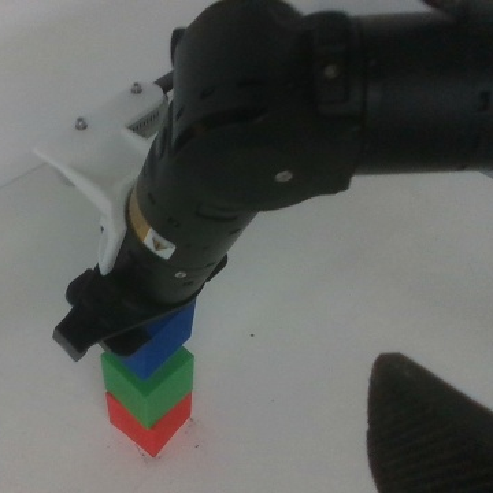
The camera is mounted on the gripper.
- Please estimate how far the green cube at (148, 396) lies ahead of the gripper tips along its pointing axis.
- approx. 27.7cm
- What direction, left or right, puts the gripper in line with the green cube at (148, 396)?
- left
